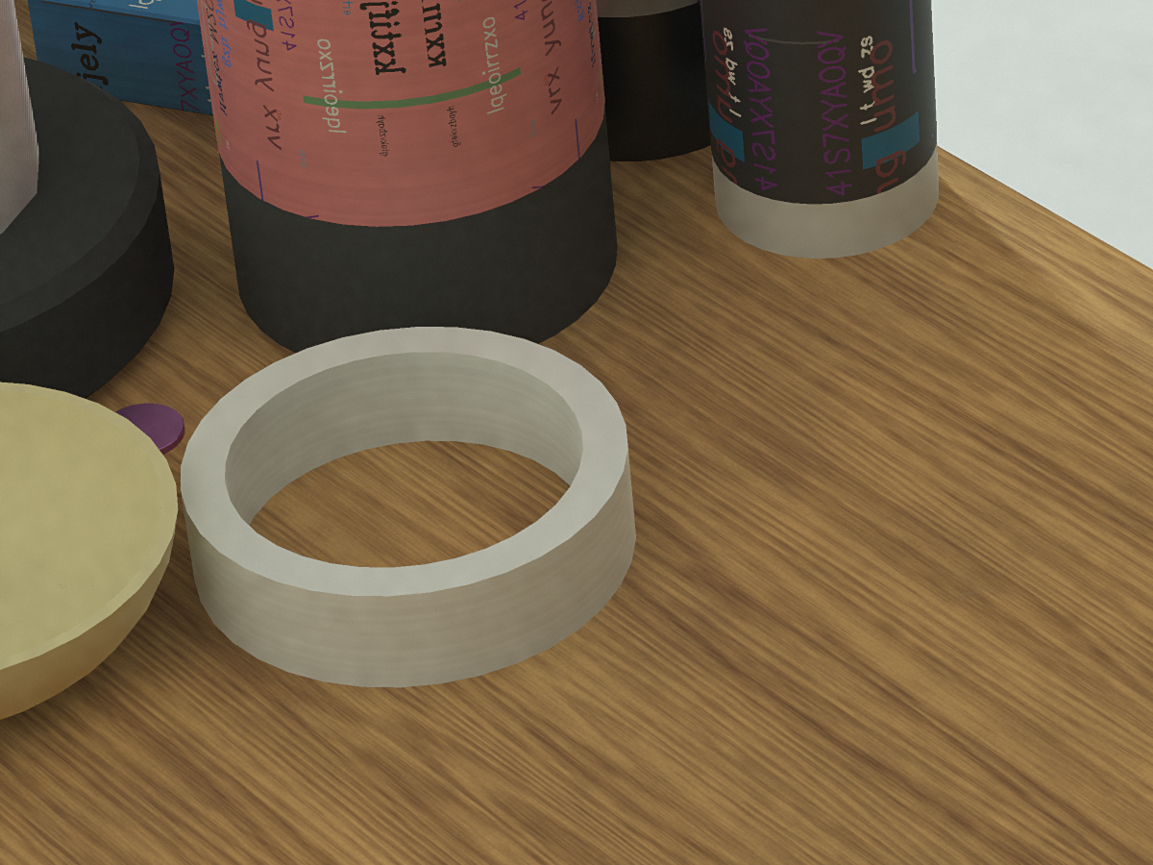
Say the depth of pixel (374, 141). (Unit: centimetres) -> 111.1 cm.
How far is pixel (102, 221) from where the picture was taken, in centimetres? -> 114.4 cm.
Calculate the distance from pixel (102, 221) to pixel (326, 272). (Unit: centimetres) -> 5.2 cm.
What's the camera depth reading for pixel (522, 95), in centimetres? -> 111.5 cm.
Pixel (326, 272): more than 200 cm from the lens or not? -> No.
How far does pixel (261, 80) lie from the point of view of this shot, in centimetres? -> 111.4 cm.
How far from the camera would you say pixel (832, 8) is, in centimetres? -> 113.2 cm.
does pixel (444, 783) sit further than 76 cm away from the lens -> Yes.
